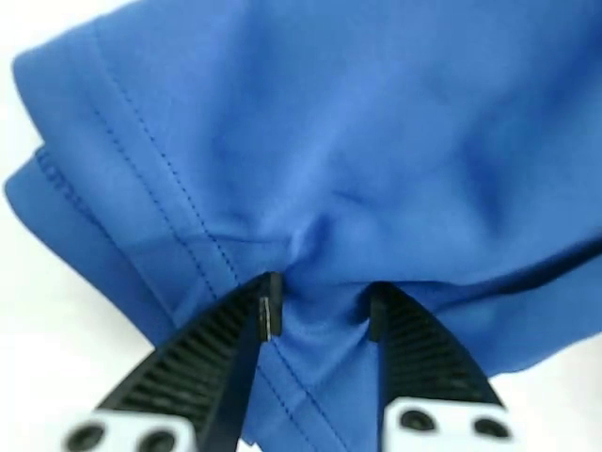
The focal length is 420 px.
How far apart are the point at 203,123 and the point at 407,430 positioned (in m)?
0.088

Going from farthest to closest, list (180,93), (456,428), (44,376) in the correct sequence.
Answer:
(44,376) > (180,93) > (456,428)

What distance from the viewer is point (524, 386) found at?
200 mm

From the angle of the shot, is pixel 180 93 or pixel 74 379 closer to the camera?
pixel 180 93

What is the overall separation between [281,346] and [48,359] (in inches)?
3.71

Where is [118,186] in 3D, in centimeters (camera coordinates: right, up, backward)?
(-5.0, 1.1, -11.8)

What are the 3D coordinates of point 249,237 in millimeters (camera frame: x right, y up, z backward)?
(-15, -3, -126)

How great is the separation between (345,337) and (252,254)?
1.65 inches

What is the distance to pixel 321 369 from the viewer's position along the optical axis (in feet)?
0.456

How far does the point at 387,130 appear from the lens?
0.390 ft

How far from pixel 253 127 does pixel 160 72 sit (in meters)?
0.027

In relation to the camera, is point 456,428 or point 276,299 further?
point 276,299

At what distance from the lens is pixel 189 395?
8.3cm

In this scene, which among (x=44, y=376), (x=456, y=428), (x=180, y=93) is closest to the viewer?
(x=456, y=428)

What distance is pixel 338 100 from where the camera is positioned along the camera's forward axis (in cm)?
11.4

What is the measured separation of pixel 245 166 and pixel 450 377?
75 mm

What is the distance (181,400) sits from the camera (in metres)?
0.082

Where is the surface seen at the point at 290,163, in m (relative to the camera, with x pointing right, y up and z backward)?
(-0.003, 0.018, -0.120)

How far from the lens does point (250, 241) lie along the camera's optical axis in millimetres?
127

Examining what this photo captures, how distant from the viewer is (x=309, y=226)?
0.422 ft

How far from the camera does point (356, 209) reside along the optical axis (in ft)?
0.418

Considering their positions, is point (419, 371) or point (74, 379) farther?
point (74, 379)

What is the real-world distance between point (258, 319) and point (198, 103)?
0.061 meters
